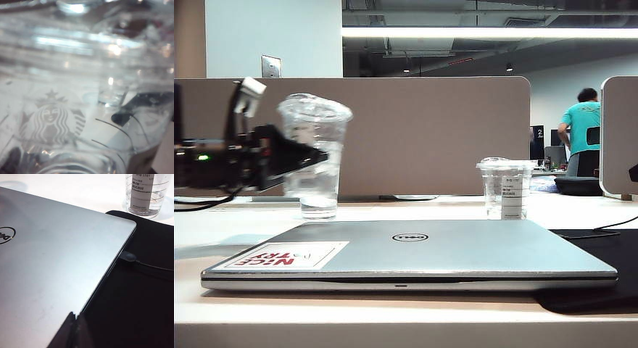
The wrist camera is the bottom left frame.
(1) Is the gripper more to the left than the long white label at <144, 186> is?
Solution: yes
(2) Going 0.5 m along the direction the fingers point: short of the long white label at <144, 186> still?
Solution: no
